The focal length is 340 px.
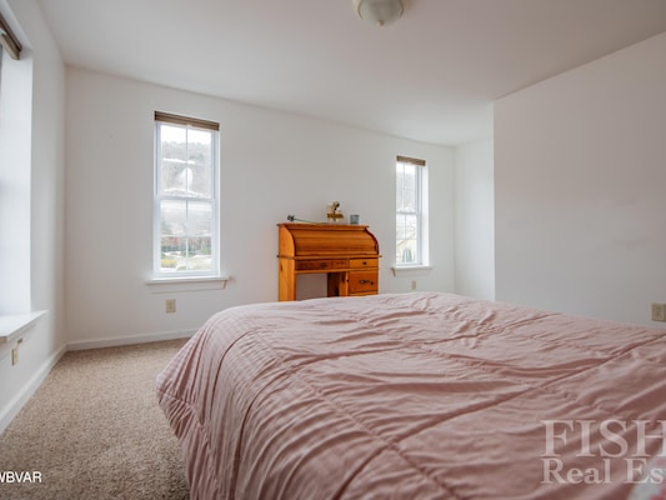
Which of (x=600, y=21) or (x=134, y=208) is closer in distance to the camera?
(x=600, y=21)

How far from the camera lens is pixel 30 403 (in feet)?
6.64

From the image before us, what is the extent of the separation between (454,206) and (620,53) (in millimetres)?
2861

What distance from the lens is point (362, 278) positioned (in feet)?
12.6

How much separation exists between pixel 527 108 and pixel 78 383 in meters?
4.29

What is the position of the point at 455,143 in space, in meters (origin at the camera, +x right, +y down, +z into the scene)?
(1.86, -1.61, 5.05)

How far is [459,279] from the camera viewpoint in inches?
205

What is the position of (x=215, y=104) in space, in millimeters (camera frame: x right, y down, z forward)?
(-1198, -1495, 3533)

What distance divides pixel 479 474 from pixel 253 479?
417 mm

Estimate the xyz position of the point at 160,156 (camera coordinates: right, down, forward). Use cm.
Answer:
(-168, -91, 339)

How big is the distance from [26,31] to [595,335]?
3310mm

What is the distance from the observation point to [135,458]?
152 centimetres

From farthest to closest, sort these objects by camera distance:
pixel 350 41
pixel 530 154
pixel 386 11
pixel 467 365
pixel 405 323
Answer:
pixel 530 154 → pixel 350 41 → pixel 386 11 → pixel 405 323 → pixel 467 365

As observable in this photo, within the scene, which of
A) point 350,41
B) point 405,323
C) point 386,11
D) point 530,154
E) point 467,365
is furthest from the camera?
point 530,154

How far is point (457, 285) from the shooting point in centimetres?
525

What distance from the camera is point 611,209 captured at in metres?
2.60

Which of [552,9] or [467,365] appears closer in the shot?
[467,365]

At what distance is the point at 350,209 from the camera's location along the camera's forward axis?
438cm

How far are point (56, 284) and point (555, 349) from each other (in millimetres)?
3362

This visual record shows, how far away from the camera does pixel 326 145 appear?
13.7ft

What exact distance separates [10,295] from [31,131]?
3.35 feet

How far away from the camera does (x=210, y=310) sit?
351 cm
